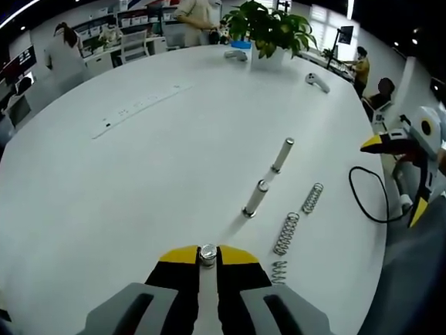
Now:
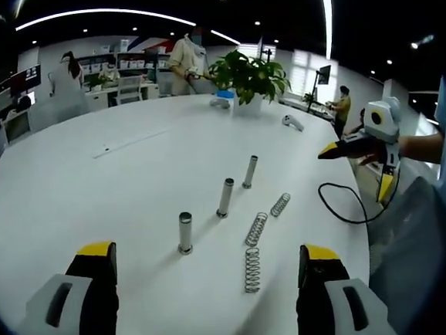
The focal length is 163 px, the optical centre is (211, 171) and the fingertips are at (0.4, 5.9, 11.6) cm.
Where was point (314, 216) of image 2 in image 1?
[344, 212]
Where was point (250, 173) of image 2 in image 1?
[281, 157]
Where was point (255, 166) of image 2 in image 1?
[288, 151]
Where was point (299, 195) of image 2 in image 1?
[330, 183]
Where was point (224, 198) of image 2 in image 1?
[253, 199]
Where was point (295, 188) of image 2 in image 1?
[326, 173]
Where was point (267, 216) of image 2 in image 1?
[298, 216]
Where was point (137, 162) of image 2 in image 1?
[145, 137]
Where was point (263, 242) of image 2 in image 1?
[293, 249]
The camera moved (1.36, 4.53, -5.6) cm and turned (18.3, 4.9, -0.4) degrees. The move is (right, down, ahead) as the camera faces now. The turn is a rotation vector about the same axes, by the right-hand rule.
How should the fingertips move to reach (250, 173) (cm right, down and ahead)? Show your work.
Match in image 1: (281, 157)
Lens distortion: small
Without the rotation = (281, 157) rotated by (-18.3, -4.9, 0.4) degrees = (266, 210)
Disparity in y = 210 - 173 = 37 px
Pixels from centre = 210 - 171 = 39 px
Depth = (focal length * move down - pixels from centre * move ahead) / disparity = (163 * 4.53 - 39 * (-5.6)) / 37 = (738.39 - (-218.4)) / 37 = 956.79 / 37 = 25.9 cm
Right of the camera: about 6.3 cm
Down from the camera: about 0.2 cm
Offset = (right, down, depth) - fingertips = (6.3, 0.2, 25.9) - (0.4, 5.9, 11.6) = (5.9, -5.7, 14.3) cm
Between the fingers? no
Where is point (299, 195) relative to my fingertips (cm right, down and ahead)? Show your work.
Match in image 1: (330, 183)
Lens distortion: significant, but it mostly cancels in the depth
Without the rotation = (330, 183) rotated by (-18.3, -4.9, 0.4) degrees = (318, 237)
Disparity in y = 237 - 195 = 42 px
Pixels from centre = 237 - 171 = 66 px
Depth = (focal length * move down - pixels from centre * move ahead) / disparity = (163 * 4.53 - 66 * (-5.6)) / 42 = (738.39 - (-369.6)) / 42 = 1107.99 / 42 = 26.4 cm
Right of the camera: about 16.0 cm
Down from the camera: about 4.3 cm
Offset = (right, down, depth) - fingertips = (16.0, 4.3, 26.4) - (0.4, 5.9, 11.6) = (15.6, -1.6, 14.8) cm
Between the fingers? no
